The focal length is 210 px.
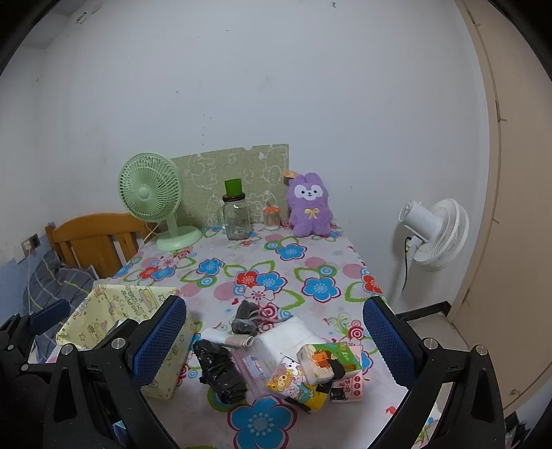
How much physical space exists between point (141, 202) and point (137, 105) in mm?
448

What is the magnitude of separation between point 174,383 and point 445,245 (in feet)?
2.552

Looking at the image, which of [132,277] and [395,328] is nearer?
[395,328]

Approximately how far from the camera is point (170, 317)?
0.291 ft

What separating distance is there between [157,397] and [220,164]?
2.296 feet

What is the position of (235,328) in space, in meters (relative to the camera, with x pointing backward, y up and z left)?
(-0.307, -0.144, 0.060)

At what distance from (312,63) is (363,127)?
299 mm

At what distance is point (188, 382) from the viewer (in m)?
0.237

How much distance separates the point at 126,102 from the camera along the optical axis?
0.573 metres

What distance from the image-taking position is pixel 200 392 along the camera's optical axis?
8.80 inches

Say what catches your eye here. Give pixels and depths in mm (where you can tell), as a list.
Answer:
- yellow patterned fabric box (114, 307): 315 mm
- clear pink pouch (253, 365)
- grey rolled cloth (246, 315): 315 mm
- white tissue pack (289, 334): 293 mm
- black plastic bag roll (220, 370): 235 mm
- white floor fan (434, 235): 593 mm

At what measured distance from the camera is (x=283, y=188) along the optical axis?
0.746m

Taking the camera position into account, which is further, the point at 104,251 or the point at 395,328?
the point at 104,251

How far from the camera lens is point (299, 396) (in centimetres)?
19.2

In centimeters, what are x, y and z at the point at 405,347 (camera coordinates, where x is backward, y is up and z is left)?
(-6.5, -4.5, -5.3)

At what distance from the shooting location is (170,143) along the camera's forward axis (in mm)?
665

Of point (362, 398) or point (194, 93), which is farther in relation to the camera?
point (194, 93)

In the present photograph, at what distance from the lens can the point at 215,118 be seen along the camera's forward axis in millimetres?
638
